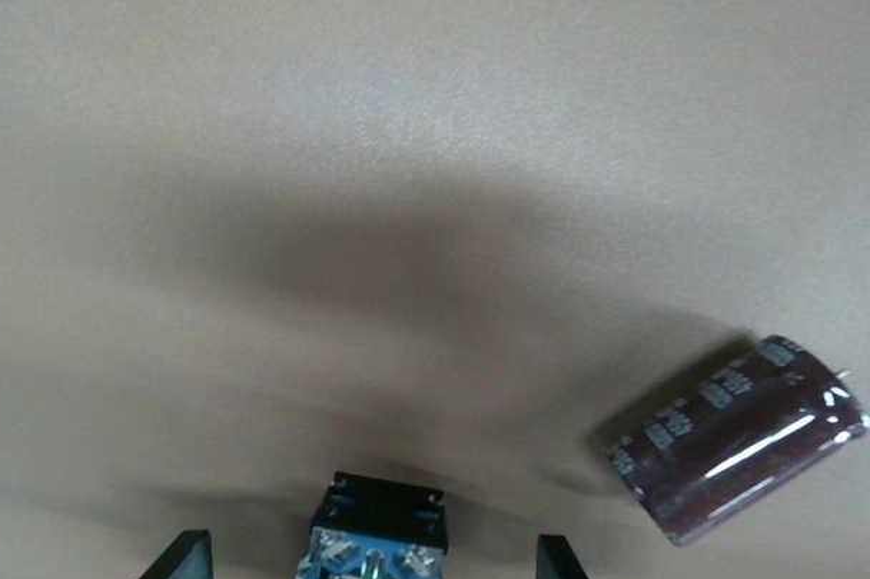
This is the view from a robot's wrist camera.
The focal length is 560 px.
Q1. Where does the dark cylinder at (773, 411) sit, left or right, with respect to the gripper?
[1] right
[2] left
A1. 1

